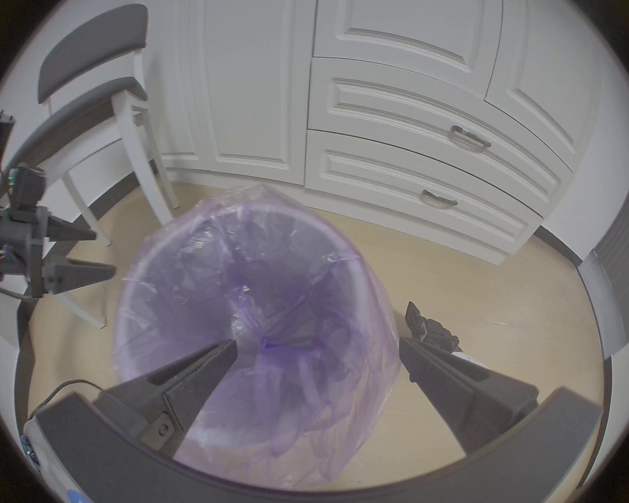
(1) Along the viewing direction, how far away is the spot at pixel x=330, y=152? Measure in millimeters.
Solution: The spot at pixel x=330, y=152 sits about 445 millimeters away.
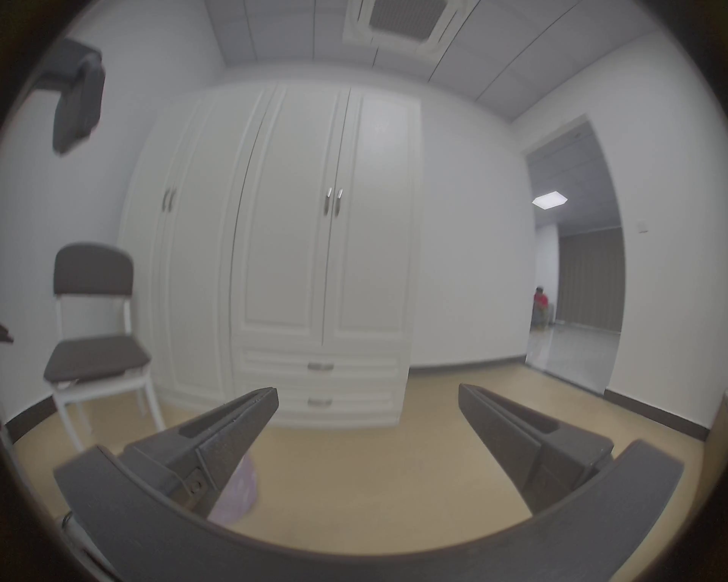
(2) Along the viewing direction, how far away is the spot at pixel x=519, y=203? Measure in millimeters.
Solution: The spot at pixel x=519, y=203 sits about 1595 millimeters away.
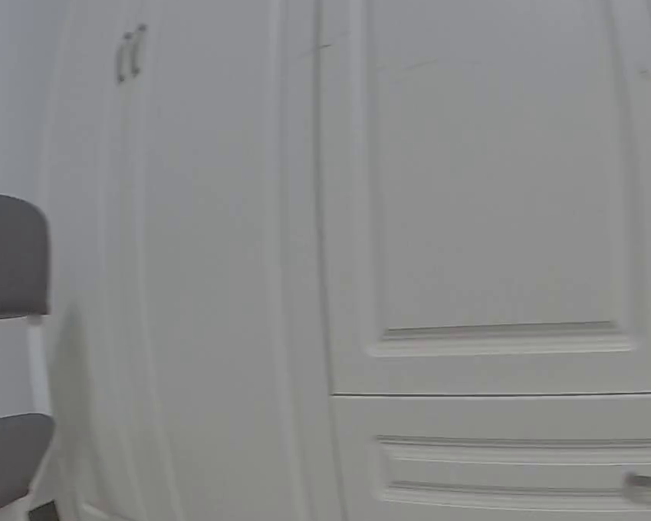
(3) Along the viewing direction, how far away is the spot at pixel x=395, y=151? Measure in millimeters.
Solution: The spot at pixel x=395, y=151 sits about 453 millimeters away.
